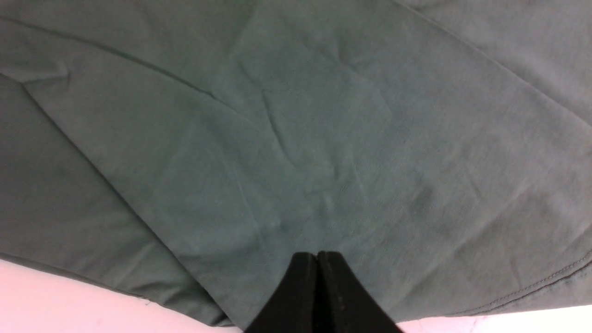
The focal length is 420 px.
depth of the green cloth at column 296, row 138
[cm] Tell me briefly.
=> Its depth is about 23.3 centimetres.
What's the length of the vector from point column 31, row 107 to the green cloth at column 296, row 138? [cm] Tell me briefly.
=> 14.4 centimetres or so.
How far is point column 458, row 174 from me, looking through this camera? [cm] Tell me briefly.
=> Maybe 24.1 centimetres.
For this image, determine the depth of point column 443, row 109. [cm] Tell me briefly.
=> 24.0 centimetres or so.
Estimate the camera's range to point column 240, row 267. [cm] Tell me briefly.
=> Close to 22.9 centimetres.
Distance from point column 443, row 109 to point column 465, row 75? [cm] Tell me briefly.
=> That's roughly 2.3 centimetres.
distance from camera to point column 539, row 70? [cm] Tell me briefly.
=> Approximately 24.7 centimetres.
